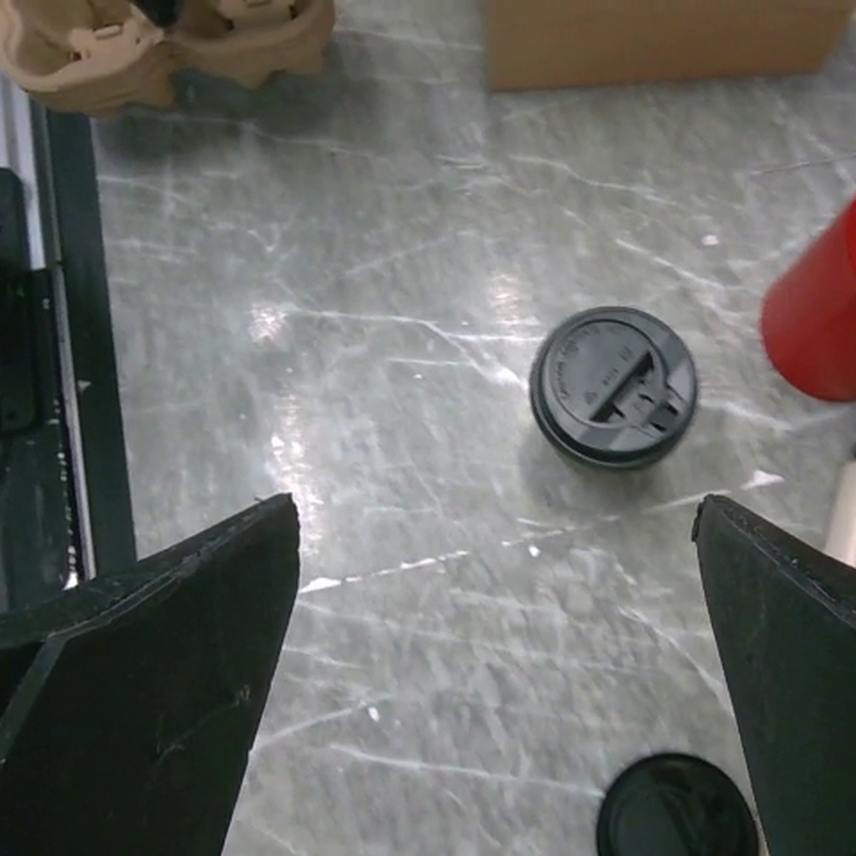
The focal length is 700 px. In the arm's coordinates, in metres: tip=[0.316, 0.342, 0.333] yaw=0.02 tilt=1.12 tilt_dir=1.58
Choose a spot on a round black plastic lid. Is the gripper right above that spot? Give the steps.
Round black plastic lid: at (671, 806)
Where the gripper would land: (507, 572)
Gap right in the picture ~ 0.098 m
Gap up in the picture ~ -0.136 m
Picture right, in the arm's axes = (cos(yaw), sin(yaw)) = (cos(0.02), sin(0.02)) = (1.000, 0.020)
Picture up, in the arm's axes = (-sin(yaw), cos(yaw)) = (-0.020, 1.000)
Move = gap right * picture right + gap up * picture up = 0.098 * (1.000, 0.020) + (-0.136) * (-0.020, 1.000) = (0.101, -0.134) m
New position = tip + move = (0.316, 0.342) + (0.101, -0.134) = (0.417, 0.208) m
Length of the move = sqrt(0.101**2 + (-0.134)**2) = 0.168 m
Lined up (within 0.02 m)? 0.168 >= 0.02, so no
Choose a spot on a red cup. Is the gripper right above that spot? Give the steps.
Red cup: at (844, 330)
Where the gripper would land: (507, 572)
Gap right in the picture ~ 0.193 m
Gap up in the picture ~ 0.132 m
Picture right, in the arm's axes = (cos(yaw), sin(yaw)) = (cos(0.02), sin(0.02)) = (1.000, 0.020)
Picture up, in the arm's axes = (-sin(yaw), cos(yaw)) = (-0.020, 1.000)
Move = gap right * picture right + gap up * picture up = 0.193 * (1.000, 0.020) + 0.132 * (-0.020, 1.000) = (0.190, 0.136) m
New position = tip + move = (0.316, 0.342) + (0.190, 0.136) = (0.506, 0.478) m
Length of the move = sqrt(0.190**2 + 0.136**2) = 0.234 m
Lined up (within 0.02 m)? 0.234 >= 0.02, so no
